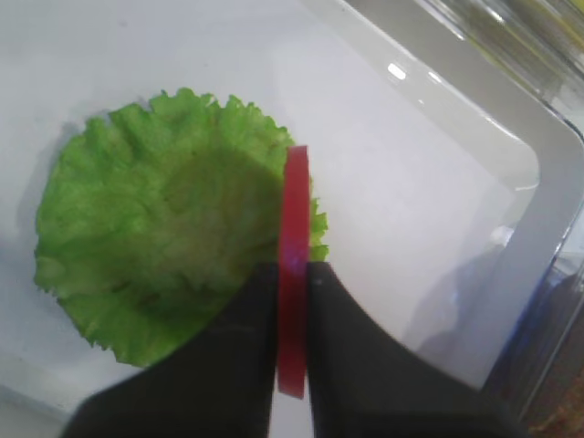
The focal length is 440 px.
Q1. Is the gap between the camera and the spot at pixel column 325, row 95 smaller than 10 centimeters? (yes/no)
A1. No.

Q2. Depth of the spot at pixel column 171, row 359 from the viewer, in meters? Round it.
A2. The camera is 0.07 meters from the spot at pixel column 171, row 359.

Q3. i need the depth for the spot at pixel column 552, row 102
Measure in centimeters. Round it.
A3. 23 centimeters.

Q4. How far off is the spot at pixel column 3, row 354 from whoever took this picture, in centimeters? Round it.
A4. Roughly 18 centimeters from the viewpoint.

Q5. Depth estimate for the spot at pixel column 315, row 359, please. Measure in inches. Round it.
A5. Depth: 4 inches.

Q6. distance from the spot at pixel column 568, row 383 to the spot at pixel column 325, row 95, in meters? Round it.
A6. I'd say 0.16 meters.

